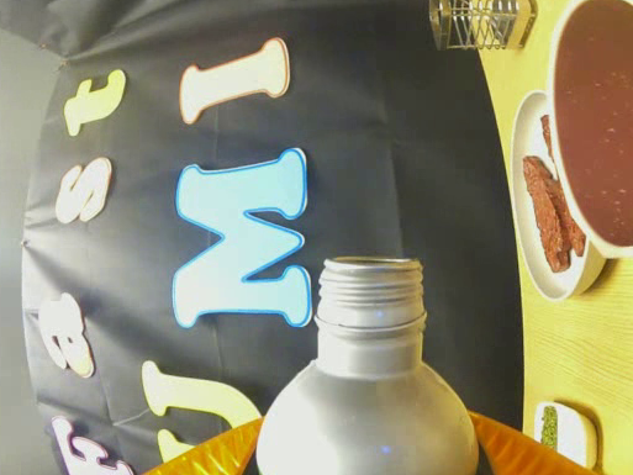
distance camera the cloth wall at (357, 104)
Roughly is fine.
68cm
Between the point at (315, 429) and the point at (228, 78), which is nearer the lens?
the point at (315, 429)
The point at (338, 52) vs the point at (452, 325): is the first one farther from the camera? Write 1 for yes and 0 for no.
1
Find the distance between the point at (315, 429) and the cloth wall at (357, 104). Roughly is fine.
68cm
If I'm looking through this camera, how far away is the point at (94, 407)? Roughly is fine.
79cm
